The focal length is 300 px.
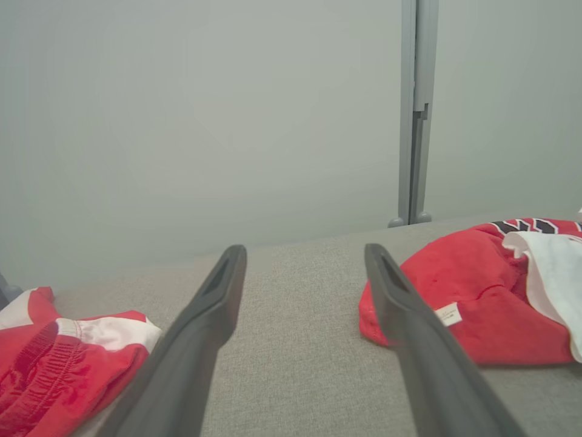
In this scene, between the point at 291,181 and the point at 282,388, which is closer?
the point at 282,388

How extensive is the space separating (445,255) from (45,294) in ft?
1.552

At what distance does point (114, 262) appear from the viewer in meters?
0.675

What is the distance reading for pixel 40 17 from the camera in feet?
1.545

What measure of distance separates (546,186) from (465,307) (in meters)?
0.741

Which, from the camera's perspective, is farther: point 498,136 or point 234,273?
point 498,136

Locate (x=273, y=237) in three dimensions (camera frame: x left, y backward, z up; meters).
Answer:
(0.038, -0.695, -0.043)

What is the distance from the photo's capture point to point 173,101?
0.550 metres

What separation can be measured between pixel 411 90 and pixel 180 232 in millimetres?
569

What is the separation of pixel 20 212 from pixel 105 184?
17.9 centimetres

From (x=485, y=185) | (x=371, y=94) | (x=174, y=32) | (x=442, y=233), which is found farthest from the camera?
(x=485, y=185)

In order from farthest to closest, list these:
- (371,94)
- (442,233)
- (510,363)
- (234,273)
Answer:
(371,94) > (442,233) > (510,363) > (234,273)

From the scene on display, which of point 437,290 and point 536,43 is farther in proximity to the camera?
point 536,43

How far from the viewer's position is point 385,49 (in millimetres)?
552

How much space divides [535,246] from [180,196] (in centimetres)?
58.6

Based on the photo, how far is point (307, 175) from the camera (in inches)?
25.29

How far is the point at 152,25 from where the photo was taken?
496 millimetres

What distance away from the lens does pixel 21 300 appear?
0.361 meters

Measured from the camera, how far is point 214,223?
0.664 metres

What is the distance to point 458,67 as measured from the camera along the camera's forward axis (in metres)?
0.578

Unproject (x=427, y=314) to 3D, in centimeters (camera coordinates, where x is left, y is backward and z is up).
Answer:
(-3.3, -7.2, -2.3)

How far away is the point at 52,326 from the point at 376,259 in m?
0.279

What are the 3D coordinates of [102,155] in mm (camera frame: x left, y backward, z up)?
(352, -577, 118)
